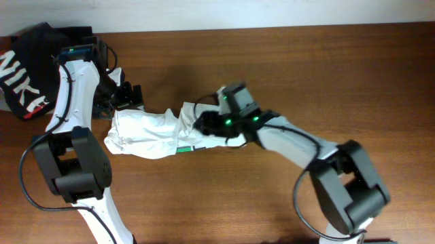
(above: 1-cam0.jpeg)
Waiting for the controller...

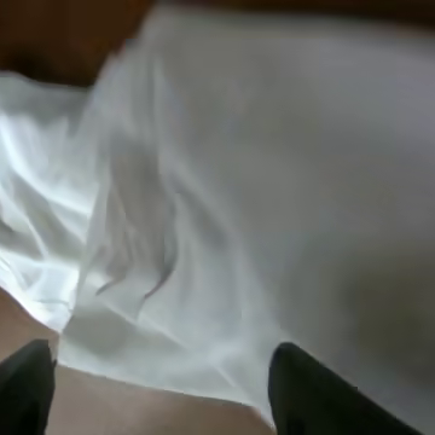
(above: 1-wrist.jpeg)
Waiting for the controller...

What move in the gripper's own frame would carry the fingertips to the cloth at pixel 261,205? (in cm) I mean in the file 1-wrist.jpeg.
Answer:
You'd move 4.1 centimetres to the right, 0.8 centimetres up and 7.7 centimetres forward.
